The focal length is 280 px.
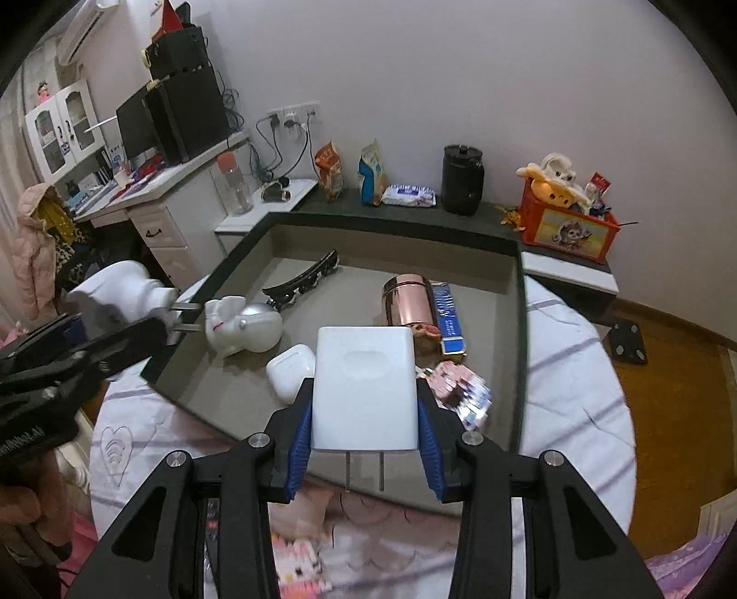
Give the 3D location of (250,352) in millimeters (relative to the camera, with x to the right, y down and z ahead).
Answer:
(-105, 35, 251)

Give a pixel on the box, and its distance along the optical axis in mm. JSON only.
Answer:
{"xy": [392, 221], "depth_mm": 269}

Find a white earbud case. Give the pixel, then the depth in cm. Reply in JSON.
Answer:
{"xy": [289, 371], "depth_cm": 21.1}

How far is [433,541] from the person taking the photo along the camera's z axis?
14.1cm

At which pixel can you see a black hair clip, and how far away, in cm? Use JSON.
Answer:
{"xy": [303, 276], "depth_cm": 28.3}

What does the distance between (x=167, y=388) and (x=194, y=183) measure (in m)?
0.94

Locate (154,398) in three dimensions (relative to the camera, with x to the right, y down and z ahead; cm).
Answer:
(-21.6, 8.6, 22.6)

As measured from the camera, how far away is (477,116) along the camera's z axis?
28.36 inches

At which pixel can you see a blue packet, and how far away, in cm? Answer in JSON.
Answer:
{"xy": [449, 317], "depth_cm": 23.3}

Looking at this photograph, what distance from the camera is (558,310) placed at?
0.796 feet

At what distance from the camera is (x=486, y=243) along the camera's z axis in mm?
246

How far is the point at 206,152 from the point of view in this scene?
2.718 ft

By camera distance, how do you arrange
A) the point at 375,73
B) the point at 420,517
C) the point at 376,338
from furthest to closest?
1. the point at 375,73
2. the point at 420,517
3. the point at 376,338

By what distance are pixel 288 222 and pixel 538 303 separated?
11.32 inches

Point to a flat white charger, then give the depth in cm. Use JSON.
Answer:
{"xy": [363, 387], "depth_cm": 10.0}

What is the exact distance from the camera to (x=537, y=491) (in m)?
0.06

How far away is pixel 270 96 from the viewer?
84.7 cm

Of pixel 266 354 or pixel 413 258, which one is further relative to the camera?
pixel 413 258

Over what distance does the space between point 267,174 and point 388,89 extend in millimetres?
663

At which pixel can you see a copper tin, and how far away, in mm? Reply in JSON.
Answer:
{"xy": [409, 303], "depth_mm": 212}

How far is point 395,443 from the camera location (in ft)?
0.29

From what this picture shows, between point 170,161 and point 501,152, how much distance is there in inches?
48.80

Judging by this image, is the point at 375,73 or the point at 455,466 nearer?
the point at 455,466
